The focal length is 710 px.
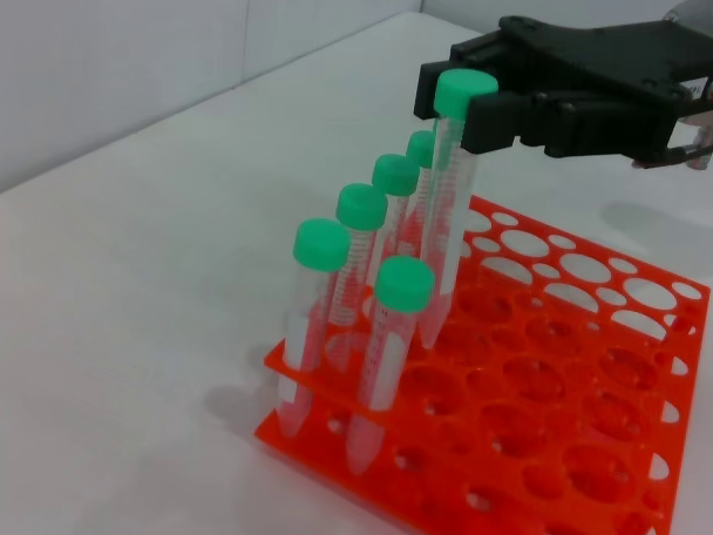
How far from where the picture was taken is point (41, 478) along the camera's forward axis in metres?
0.292

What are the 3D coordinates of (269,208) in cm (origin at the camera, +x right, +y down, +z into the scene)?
(-5.9, -4.0, 48.5)

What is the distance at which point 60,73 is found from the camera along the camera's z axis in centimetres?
46.1

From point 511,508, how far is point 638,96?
6.95 inches

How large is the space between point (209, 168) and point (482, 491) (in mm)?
304

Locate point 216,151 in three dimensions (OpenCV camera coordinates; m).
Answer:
(-0.104, -0.086, 0.533)

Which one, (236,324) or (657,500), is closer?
(657,500)

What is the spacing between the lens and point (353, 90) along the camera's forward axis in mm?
678

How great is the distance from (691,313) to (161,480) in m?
0.281

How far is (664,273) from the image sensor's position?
0.417 m

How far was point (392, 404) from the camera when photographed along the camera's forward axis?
11.34 inches

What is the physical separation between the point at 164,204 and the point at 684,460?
1.105ft

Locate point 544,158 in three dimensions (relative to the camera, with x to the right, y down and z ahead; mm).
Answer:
(165, -95, 629)

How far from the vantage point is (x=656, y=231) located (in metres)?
0.556

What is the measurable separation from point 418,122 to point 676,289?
0.289 meters

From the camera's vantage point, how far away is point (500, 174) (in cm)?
59.0

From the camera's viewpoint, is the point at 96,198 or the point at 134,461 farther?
the point at 96,198

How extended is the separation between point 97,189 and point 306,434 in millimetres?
238

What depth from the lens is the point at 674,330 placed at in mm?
381

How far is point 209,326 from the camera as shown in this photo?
0.381m

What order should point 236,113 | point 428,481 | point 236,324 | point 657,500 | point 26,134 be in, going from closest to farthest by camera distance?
point 657,500
point 428,481
point 236,324
point 26,134
point 236,113

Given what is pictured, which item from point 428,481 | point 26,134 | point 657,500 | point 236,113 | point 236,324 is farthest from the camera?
point 236,113

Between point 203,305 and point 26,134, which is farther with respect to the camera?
point 26,134
